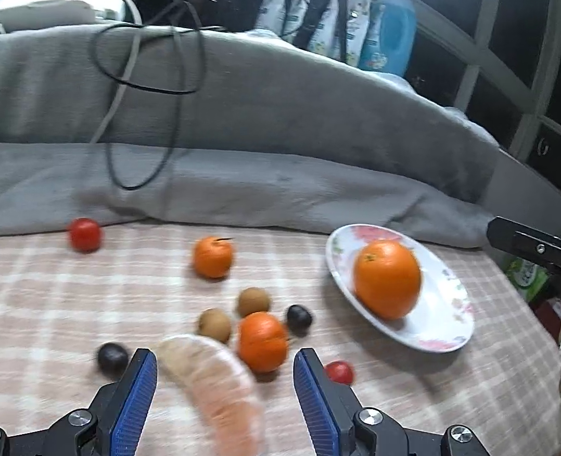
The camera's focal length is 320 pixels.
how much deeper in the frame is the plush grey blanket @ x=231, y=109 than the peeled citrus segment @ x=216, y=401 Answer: Around 164 millimeters deeper.
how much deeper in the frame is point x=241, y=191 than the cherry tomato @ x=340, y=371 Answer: Around 127 millimeters deeper.
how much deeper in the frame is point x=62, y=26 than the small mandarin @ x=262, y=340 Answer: Around 33 millimeters deeper.
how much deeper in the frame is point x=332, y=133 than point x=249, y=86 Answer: Around 64 millimeters deeper.
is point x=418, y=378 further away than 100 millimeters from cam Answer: yes
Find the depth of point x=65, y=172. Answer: 265 millimeters or so.
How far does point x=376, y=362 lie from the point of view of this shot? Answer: Maybe 247 millimeters.
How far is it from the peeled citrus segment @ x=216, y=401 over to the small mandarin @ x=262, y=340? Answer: approx 48 millimeters
